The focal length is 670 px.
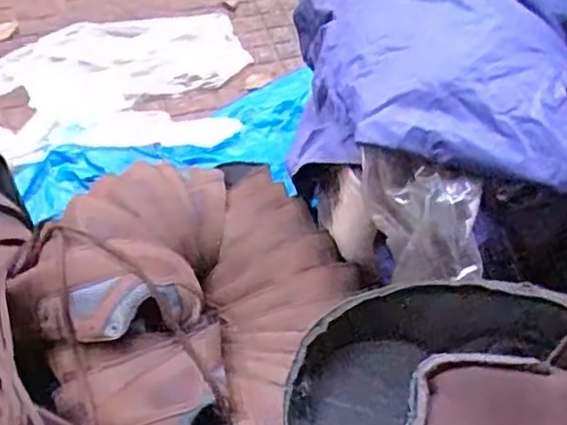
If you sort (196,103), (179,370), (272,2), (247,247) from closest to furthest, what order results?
(179,370) < (247,247) < (196,103) < (272,2)

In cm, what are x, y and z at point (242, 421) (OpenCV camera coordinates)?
(-3.9, 19.7, 62.2)

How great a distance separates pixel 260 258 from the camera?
734mm

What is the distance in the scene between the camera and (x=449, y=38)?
25.16 inches

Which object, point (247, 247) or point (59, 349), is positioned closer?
point (59, 349)

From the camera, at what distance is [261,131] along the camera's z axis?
41.08 inches

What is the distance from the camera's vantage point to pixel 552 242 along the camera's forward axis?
0.671 metres

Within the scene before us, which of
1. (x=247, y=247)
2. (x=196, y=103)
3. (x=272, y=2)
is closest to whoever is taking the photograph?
(x=247, y=247)

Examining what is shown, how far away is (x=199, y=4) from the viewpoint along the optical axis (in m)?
1.321

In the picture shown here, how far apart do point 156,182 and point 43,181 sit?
0.983 ft

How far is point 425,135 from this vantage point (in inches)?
23.86

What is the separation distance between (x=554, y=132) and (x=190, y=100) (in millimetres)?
629

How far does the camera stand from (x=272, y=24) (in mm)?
1240

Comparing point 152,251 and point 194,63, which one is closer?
point 152,251

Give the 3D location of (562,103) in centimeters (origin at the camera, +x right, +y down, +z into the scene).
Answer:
(25.6, -9.9, 62.0)

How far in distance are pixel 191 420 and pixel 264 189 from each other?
292 millimetres

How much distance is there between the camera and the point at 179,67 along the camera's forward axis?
1112 mm

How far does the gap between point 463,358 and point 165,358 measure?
33.4 centimetres

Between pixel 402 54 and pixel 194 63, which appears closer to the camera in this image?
pixel 402 54

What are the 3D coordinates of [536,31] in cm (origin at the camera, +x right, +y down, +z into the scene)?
(24.2, -17.3, 65.0)

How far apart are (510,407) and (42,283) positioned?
1.476 ft

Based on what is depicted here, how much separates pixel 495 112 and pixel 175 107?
59.5 cm

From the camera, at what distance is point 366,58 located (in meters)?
0.653
